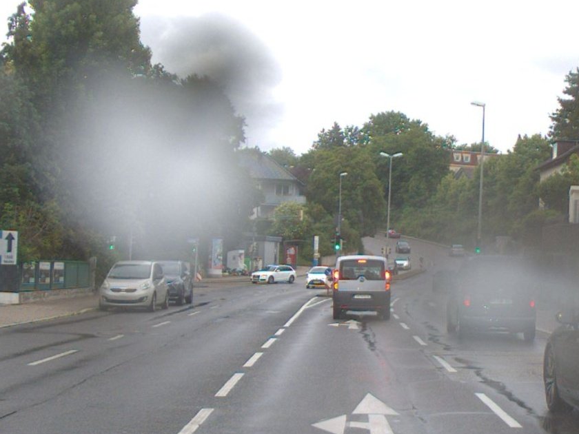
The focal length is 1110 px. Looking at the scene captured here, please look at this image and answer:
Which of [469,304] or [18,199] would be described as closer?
[469,304]

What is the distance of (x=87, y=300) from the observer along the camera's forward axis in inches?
1603

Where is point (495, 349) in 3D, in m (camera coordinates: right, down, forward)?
(3.95, 2.42, 21.12)

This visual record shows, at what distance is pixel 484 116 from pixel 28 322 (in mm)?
38328

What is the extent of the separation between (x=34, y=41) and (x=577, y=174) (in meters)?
34.9

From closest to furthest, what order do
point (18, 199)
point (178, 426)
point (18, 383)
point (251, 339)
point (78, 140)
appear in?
1. point (178, 426)
2. point (18, 383)
3. point (251, 339)
4. point (18, 199)
5. point (78, 140)

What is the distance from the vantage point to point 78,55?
162 feet

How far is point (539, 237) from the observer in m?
64.8

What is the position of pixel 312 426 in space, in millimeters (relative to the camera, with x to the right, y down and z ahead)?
(223, 1947, 10789)

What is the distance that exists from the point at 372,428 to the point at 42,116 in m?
34.2

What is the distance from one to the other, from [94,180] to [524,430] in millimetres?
37943

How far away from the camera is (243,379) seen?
15.4 metres

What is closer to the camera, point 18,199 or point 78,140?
point 18,199

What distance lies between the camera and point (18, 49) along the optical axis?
44826 millimetres

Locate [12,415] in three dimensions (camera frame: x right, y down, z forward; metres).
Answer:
(-2.82, 1.94, 11.48)

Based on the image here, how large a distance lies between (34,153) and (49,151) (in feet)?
2.21

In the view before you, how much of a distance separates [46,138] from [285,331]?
58.7 feet

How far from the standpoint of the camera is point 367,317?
33.4 metres

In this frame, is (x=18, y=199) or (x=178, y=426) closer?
(x=178, y=426)

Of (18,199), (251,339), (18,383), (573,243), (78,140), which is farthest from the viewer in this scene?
(573,243)

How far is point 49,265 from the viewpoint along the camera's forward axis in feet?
128

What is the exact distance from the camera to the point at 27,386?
14263 mm

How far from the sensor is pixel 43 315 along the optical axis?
31268 mm
